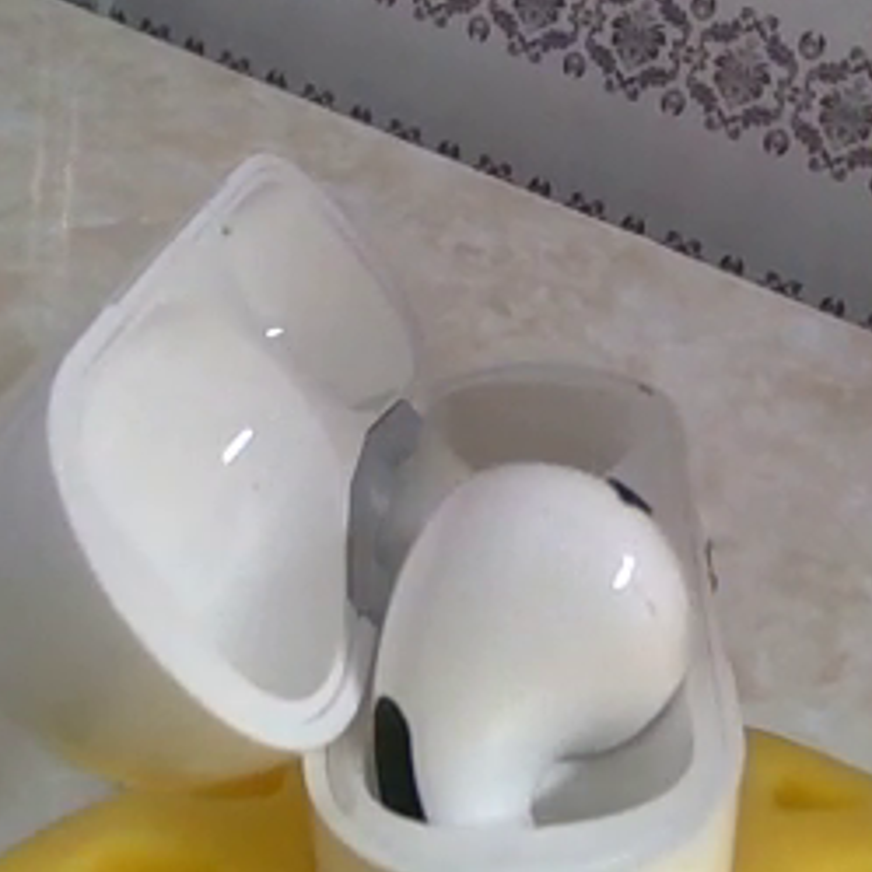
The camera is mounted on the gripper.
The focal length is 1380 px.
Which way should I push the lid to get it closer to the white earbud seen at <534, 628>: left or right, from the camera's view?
Right
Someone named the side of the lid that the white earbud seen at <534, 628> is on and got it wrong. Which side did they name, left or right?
Left
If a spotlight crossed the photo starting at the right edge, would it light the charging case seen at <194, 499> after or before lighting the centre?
After
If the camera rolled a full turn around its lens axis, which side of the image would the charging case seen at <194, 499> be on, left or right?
Left
